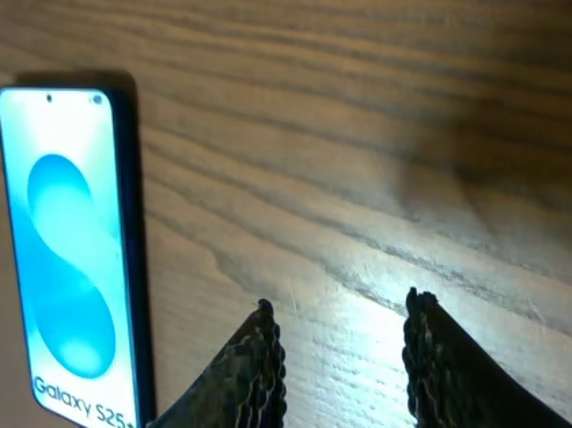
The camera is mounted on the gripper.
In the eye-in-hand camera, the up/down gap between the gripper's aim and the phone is 2.2 cm up.
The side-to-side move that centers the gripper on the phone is 10.3 cm left.
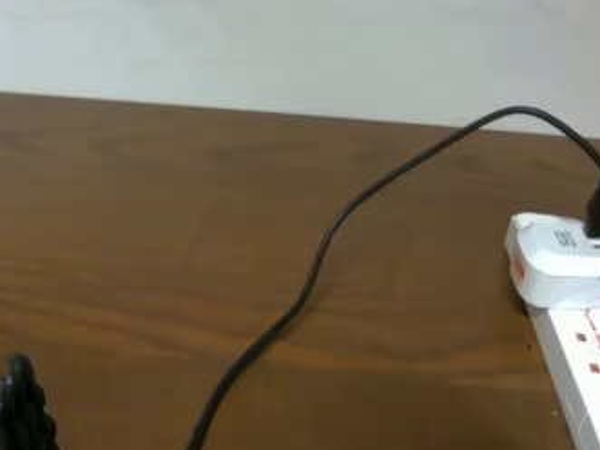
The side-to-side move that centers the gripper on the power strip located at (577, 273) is 13.6 cm right.
